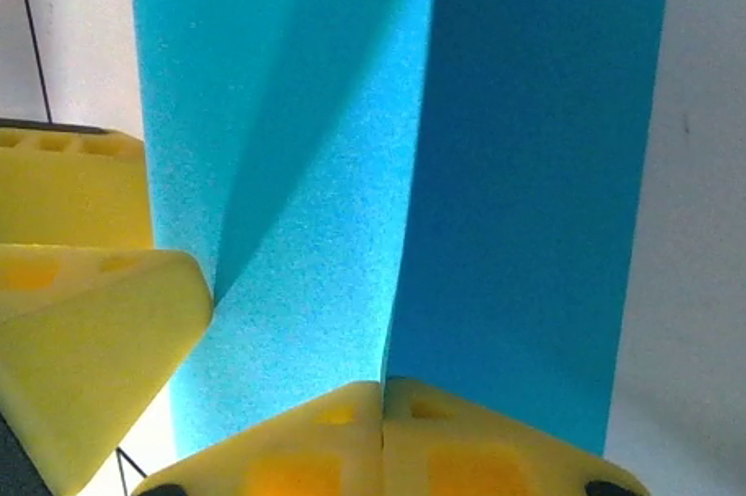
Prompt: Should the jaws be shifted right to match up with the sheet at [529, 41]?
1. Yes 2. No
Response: 1.

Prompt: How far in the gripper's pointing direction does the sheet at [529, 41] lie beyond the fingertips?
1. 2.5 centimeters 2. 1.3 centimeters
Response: 2.

